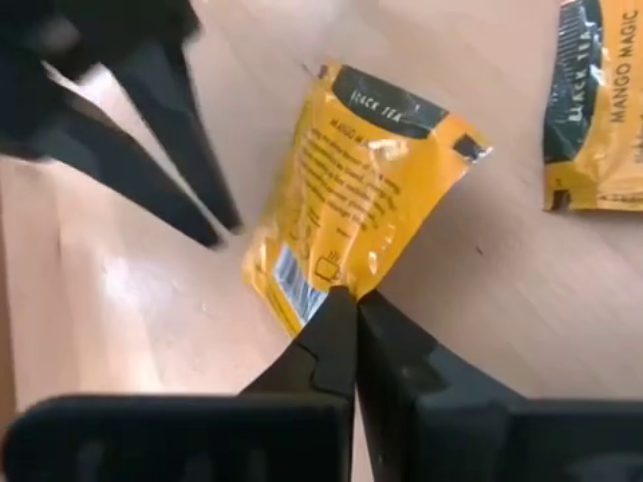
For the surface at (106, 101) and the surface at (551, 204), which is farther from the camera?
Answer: the surface at (106, 101)
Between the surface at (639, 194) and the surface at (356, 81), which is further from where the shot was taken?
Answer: the surface at (356, 81)
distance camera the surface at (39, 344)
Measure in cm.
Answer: 22.1 cm
